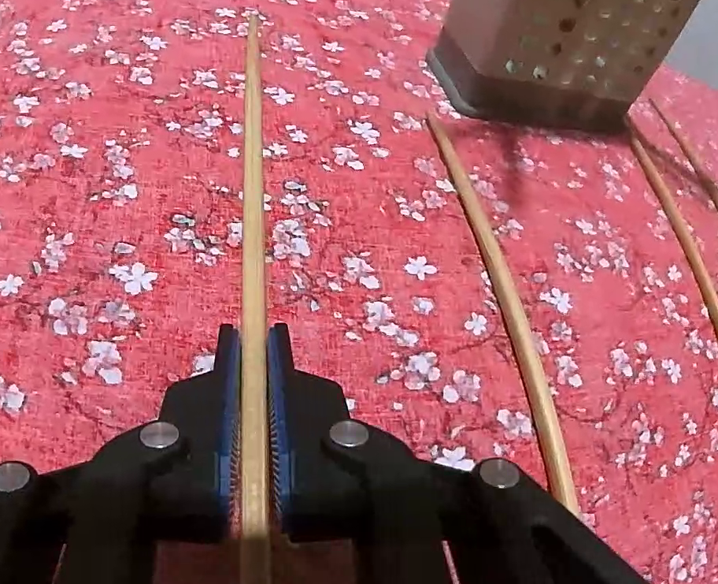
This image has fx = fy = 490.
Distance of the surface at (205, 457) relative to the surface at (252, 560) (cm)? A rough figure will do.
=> Somewhere around 4 cm.
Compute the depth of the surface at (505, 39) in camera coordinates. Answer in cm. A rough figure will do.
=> It's 19 cm away.
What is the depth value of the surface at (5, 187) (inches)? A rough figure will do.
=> Its depth is about 5 in.
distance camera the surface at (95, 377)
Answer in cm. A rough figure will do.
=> Around 11 cm.
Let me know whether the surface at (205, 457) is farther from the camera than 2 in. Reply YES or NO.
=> YES
